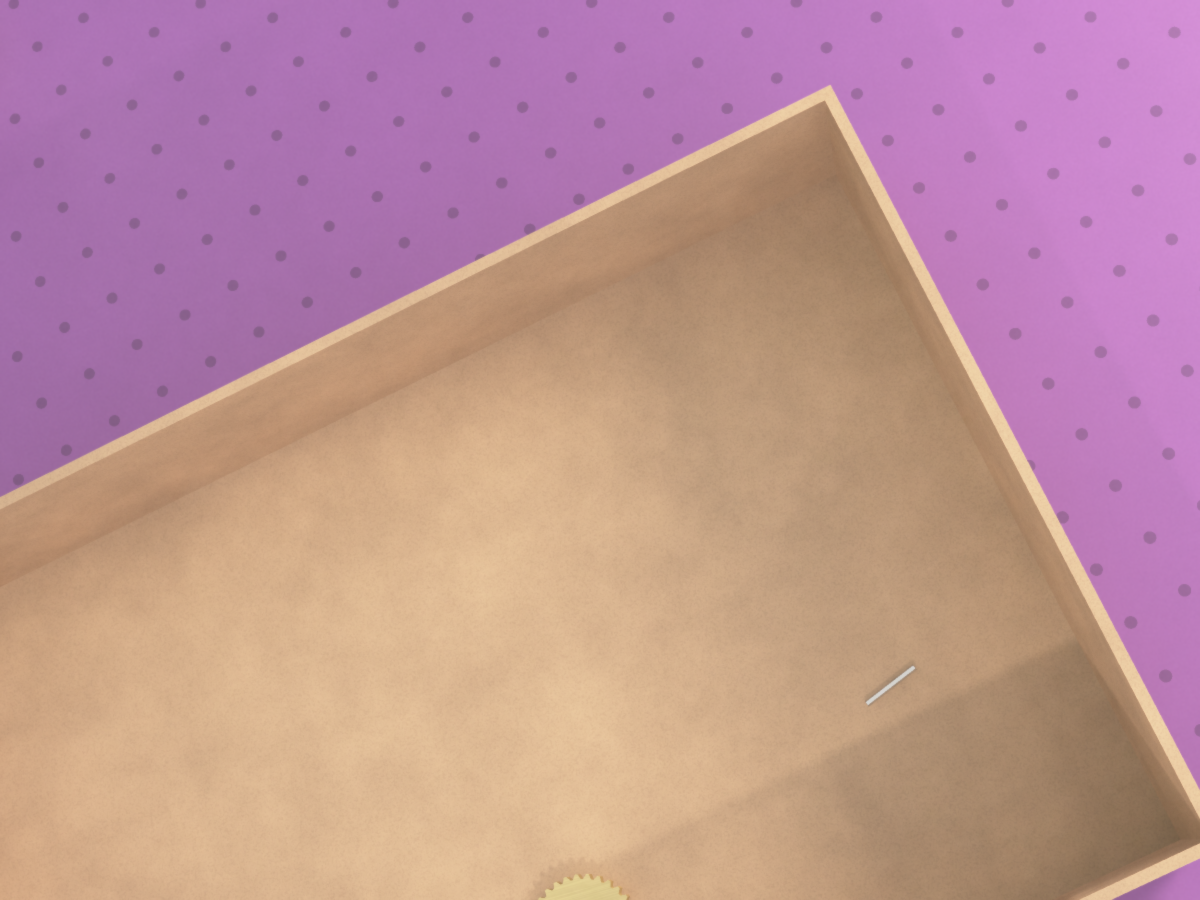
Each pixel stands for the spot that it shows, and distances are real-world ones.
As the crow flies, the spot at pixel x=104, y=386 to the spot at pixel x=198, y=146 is 14.7 cm.
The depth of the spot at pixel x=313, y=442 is 116.2 cm.
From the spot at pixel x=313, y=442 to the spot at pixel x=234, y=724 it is 15.8 cm.
